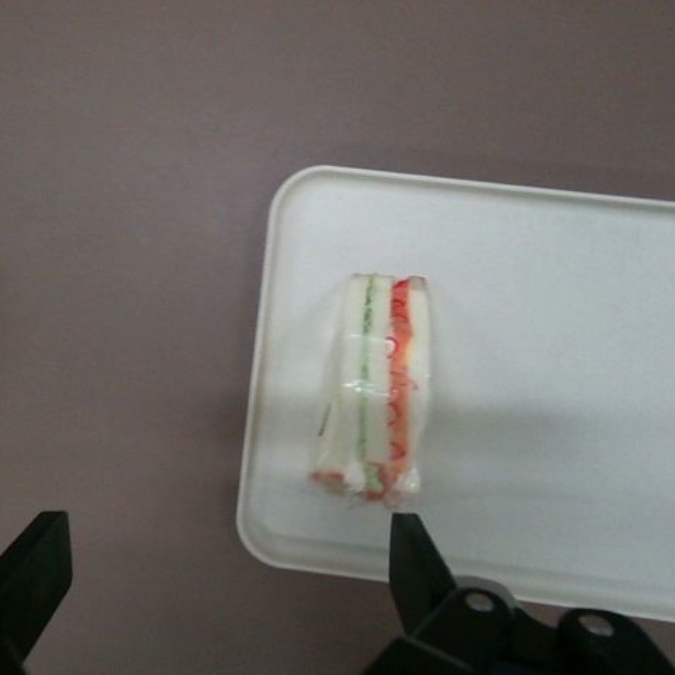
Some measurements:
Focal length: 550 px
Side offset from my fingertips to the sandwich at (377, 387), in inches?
right by 2.7 inches
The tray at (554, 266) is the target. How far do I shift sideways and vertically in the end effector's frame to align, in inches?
right by 7.5 inches; up by 2.8 inches
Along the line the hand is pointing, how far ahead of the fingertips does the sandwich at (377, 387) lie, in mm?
133 millimetres
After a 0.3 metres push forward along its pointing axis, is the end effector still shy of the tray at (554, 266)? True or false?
false
